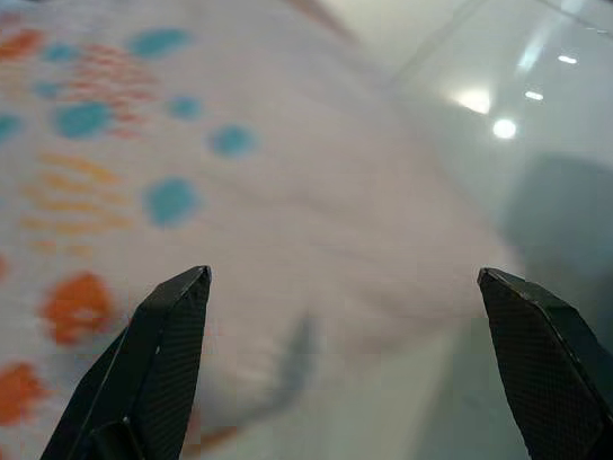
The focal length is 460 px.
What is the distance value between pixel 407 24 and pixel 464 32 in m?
0.107

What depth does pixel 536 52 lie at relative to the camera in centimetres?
82.9

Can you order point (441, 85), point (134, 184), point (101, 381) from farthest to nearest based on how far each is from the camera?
point (441, 85)
point (134, 184)
point (101, 381)

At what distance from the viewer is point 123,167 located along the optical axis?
0.799 feet

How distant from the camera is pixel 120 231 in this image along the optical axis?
0.230m

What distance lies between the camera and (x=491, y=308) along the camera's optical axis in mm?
108

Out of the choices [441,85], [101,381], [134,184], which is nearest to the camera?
[101,381]

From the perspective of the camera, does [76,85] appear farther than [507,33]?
No

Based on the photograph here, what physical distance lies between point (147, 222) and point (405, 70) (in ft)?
2.309

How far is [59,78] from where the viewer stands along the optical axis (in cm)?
27.5

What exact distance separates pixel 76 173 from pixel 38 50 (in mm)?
106

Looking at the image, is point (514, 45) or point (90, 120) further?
point (514, 45)

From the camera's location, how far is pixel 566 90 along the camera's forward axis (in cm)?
82.5

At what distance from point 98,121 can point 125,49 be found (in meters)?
0.058

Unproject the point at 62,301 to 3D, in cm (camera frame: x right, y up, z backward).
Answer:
(-11.9, -3.5, -22.5)

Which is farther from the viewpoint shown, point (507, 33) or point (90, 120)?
point (507, 33)

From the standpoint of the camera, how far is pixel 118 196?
237 millimetres

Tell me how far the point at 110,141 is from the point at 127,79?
45 millimetres

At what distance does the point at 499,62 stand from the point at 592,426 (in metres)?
0.885

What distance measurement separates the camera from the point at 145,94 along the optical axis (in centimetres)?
26.4

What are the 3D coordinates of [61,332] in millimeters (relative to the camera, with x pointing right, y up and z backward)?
(-119, -49, -224)

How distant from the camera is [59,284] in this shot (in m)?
0.227

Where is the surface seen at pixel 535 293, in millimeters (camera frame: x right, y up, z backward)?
(47, -13, -94)
